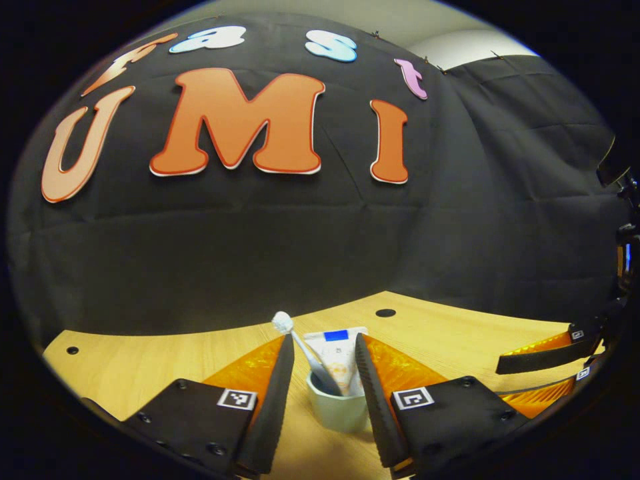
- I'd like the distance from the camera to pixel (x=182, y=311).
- 38.1 centimetres.
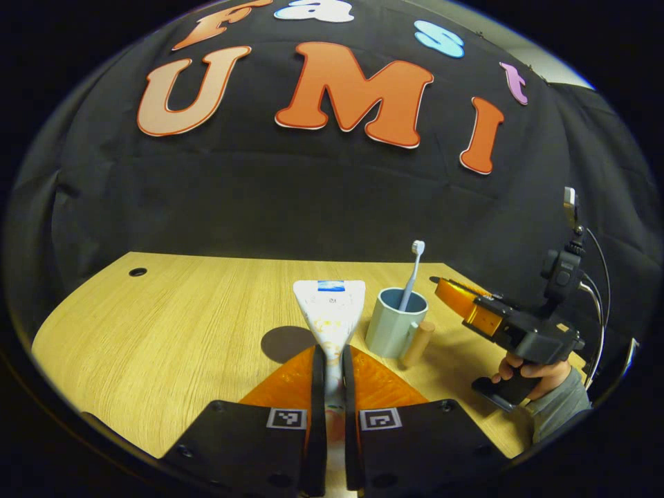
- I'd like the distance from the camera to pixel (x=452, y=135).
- 51.7 centimetres.
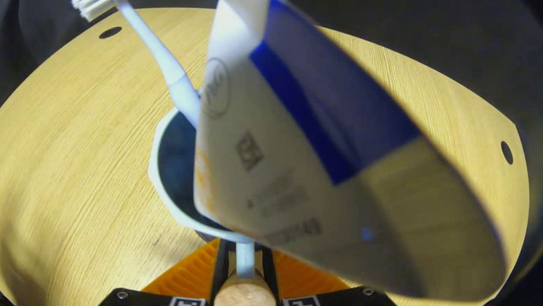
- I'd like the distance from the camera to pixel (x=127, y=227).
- 15.0 centimetres.
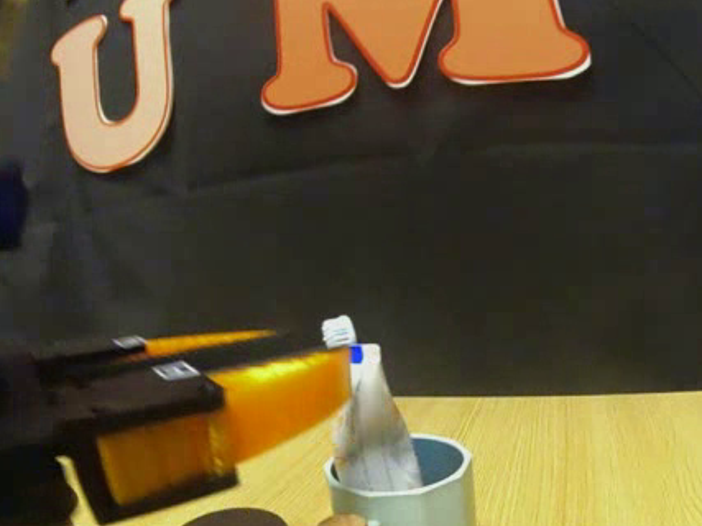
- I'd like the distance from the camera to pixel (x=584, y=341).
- 52.5 centimetres.
